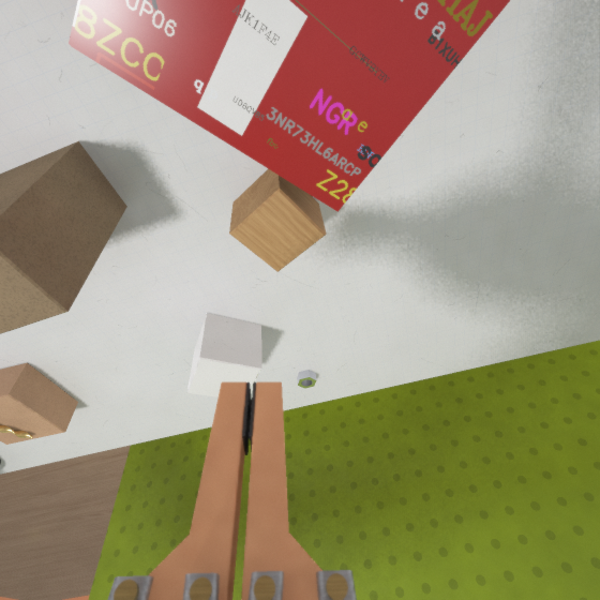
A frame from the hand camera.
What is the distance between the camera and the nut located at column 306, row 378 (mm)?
327 mm

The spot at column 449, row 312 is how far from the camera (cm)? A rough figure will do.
29 cm

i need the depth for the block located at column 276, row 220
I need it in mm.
182 mm

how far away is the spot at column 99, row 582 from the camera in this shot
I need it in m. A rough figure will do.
0.58 m

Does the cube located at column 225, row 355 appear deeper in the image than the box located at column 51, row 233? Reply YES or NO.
YES

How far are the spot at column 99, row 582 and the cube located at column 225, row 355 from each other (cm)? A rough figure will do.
59 cm

